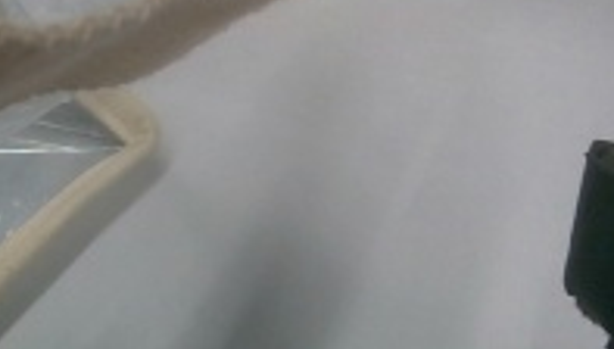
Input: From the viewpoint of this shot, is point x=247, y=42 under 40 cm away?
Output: yep
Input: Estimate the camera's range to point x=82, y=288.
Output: 15.1 cm
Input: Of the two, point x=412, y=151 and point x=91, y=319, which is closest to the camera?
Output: point x=91, y=319
